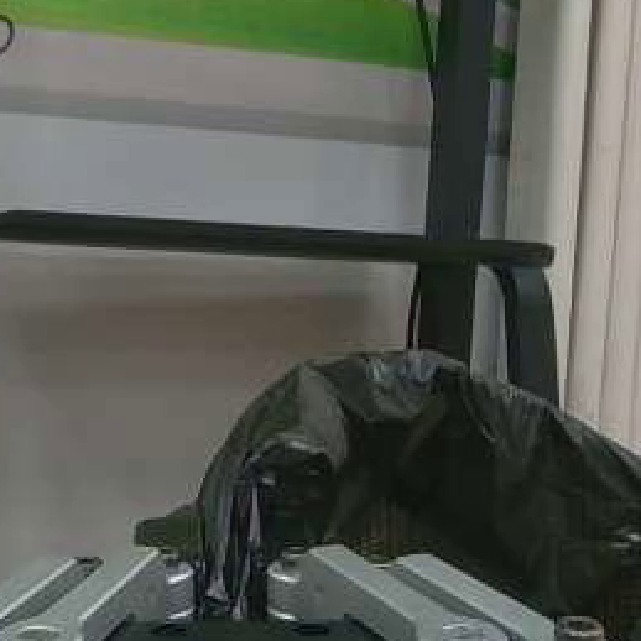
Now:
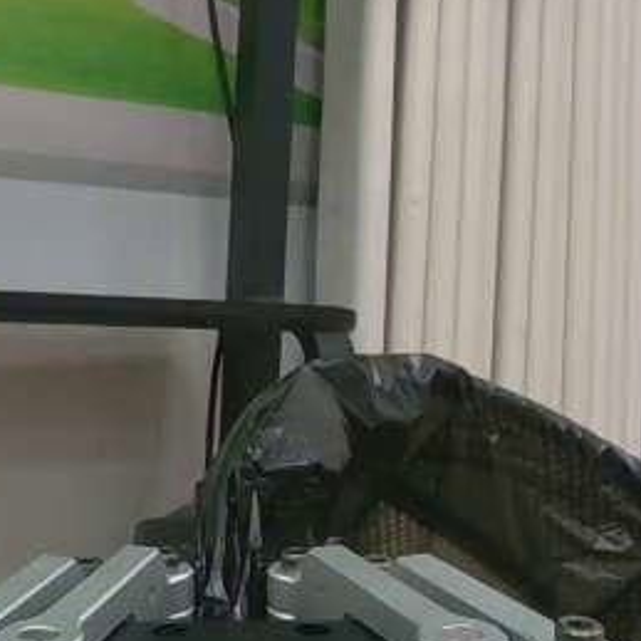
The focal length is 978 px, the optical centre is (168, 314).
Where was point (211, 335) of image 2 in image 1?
[410, 269]
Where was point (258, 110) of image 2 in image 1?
[460, 66]
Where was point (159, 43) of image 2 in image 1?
[365, 5]
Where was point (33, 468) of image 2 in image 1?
[246, 389]
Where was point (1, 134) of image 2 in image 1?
[222, 92]
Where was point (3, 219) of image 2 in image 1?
[224, 167]
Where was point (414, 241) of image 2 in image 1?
[606, 186]
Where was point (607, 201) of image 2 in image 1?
out of view
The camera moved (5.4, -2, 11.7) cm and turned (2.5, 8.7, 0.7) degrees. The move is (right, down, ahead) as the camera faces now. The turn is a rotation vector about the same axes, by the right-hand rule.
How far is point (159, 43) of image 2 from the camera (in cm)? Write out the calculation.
Match in image 1: (365, 5)
Lens distortion: small
Without the rotation = (365, 5) rotated by (-2.5, -8.7, -0.7) degrees = (209, 55)
Parallax in x = 209 - 159 = 50 px
Pixels from centre = 209 - 168 = 41 px
Depth = (focal length * move right - pixels from centre * move ahead) / parallax = (978 * 5.4 - 41 * 11.7) / 50 = (5281.2 - 479.7) / 50 = 4801.5 / 50 = 96.0 cm
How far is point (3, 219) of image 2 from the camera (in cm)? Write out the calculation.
Match in image 1: (224, 167)
Lens distortion: small
Without the rotation = (224, 167) rotated by (-2.5, -8.7, -0.7) degrees = (74, 210)
Parallax in x = 74 - 3 = 71 px
Pixels from centre = 74 - 168 = -94 px
Depth = (focal length * move right - pixels from centre * move ahead) / parallax = (978 * 5.4 - (-94) * 11.7) / 71 = (5281.2 - (-1099.8)) / 71 = 6381 / 71 = 89.9 cm
